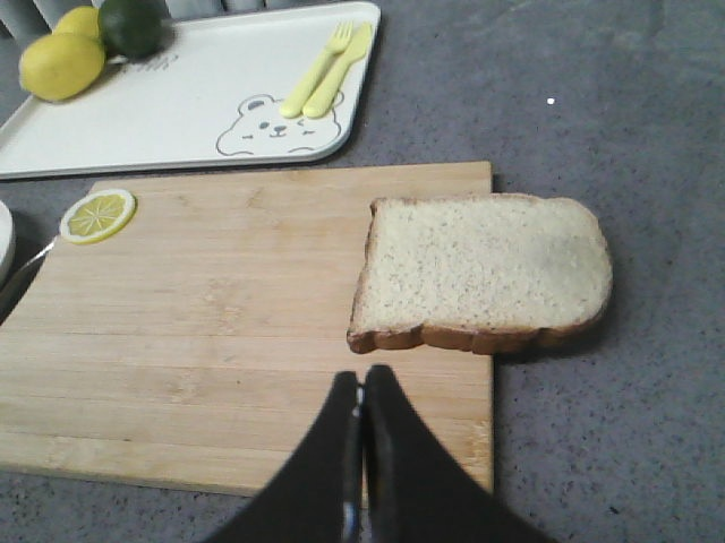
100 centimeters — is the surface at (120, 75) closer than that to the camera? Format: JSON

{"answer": true}

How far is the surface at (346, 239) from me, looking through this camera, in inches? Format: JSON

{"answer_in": 14.8}

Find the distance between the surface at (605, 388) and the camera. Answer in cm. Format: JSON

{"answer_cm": 29.1}

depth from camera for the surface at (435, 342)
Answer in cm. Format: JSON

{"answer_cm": 30.3}

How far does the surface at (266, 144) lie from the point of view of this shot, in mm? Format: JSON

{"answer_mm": 488}

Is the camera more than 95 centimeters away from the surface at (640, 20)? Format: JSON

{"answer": false}

